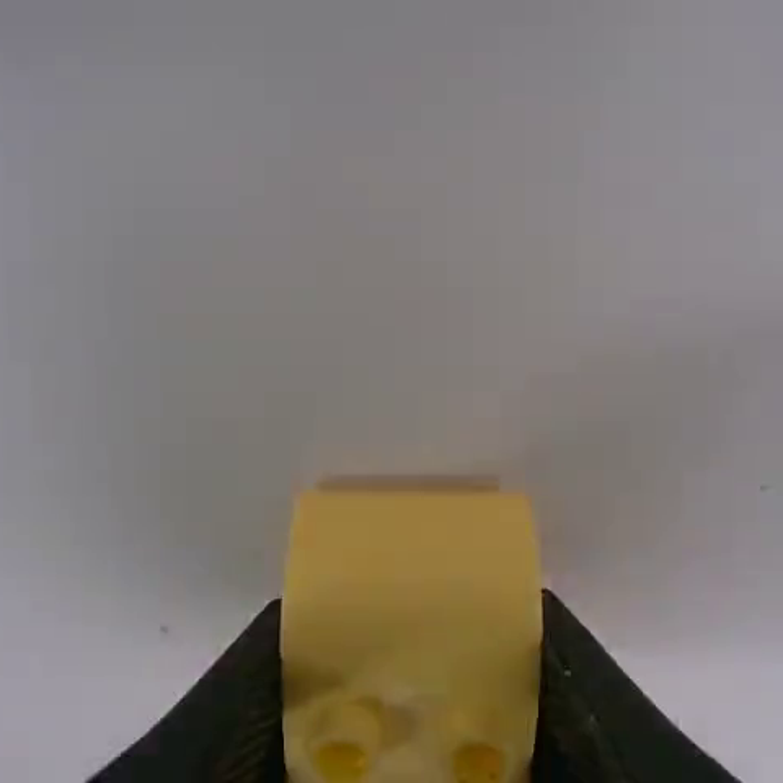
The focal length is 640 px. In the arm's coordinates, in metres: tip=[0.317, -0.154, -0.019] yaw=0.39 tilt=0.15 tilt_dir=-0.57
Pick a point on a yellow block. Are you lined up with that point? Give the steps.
Yellow block: pixel (411, 571)
Where the gripper would land: (412, 628)
Gap right in the picture ≈ -0.001 m
Gap up in the picture ≈ 0.020 m
Picture right, in the arm's axes = (cos(yaw), sin(yaw)) = (cos(0.39), sin(0.39)) = (0.925, 0.380)
Picture up, in the arm's axes = (-sin(yaw), cos(yaw)) = (-0.380, 0.925)
Move = gap right * picture right + gap up * picture up = -0.001 * (0.925, 0.380) + 0.020 * (-0.380, 0.925) = (-0.009, 0.018) m
Target = tip + move = (0.317, -0.154) + (-0.009, 0.018) = (0.308, -0.136) m
Length of the move = sqrt((-0.009)^2 + 0.018^2) = 0.02012 m
Lined up (within 0.02 m)? 0.02012 >= 0.02, so no
